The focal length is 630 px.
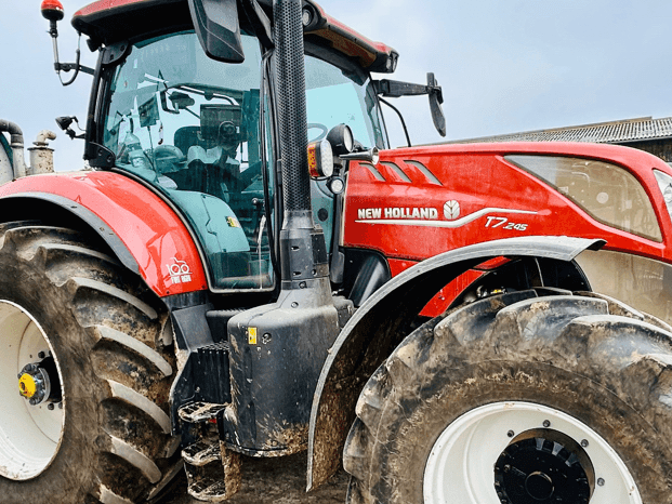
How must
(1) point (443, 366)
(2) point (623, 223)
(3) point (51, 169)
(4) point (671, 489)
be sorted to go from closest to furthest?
(4) point (671, 489) → (1) point (443, 366) → (2) point (623, 223) → (3) point (51, 169)

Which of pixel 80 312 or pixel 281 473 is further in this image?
pixel 281 473

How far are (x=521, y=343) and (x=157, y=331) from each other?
1.62 meters

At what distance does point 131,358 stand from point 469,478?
143 centimetres

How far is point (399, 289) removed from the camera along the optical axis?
218 cm

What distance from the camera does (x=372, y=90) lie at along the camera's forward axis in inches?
140

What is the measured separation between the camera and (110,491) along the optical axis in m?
2.58

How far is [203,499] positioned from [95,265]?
3.63ft

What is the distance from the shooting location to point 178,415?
8.35ft

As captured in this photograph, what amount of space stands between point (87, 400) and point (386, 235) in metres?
1.41

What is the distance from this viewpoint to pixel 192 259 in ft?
9.26

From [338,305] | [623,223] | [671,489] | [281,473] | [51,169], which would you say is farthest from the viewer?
[51,169]

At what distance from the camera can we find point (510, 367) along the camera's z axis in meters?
1.76

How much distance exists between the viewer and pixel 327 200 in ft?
9.81

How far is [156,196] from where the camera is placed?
9.90ft

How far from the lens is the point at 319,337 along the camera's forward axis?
241 centimetres

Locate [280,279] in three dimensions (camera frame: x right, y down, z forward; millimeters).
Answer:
(-227, 118, 2657)

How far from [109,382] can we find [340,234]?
1.16 meters

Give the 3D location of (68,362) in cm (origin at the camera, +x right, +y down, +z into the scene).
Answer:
(-110, 46, 267)

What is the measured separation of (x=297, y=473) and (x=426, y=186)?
70.3 inches

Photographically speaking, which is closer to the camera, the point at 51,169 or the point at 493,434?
the point at 493,434

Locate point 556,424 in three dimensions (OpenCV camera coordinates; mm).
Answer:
(655, 511, 1817)

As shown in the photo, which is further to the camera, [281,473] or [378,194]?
[281,473]
